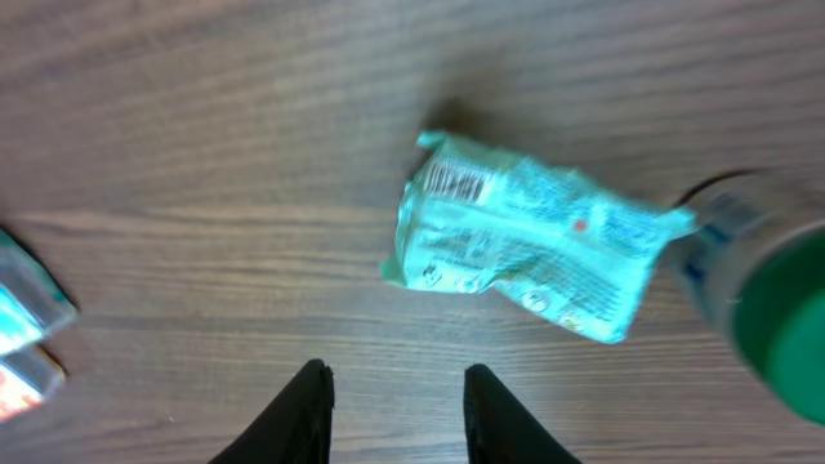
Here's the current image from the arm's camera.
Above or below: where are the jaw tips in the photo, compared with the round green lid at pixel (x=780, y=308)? The jaw tips appear below the round green lid at pixel (x=780, y=308) in the photo.
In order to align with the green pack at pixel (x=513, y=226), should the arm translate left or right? Easy: right.
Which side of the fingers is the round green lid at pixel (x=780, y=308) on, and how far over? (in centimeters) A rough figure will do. Probably 12 centimeters right.
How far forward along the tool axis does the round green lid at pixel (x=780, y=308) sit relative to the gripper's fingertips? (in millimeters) The round green lid at pixel (x=780, y=308): 37 millimeters.
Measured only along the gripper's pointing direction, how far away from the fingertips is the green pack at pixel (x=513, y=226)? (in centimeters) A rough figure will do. Still 10 centimeters.
